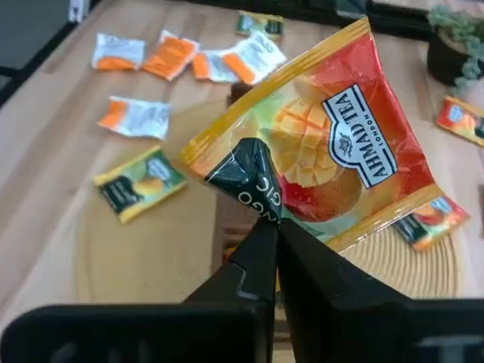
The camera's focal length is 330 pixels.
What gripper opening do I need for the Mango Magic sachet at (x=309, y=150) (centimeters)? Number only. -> 6.1
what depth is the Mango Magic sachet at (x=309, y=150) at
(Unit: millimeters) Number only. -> 108
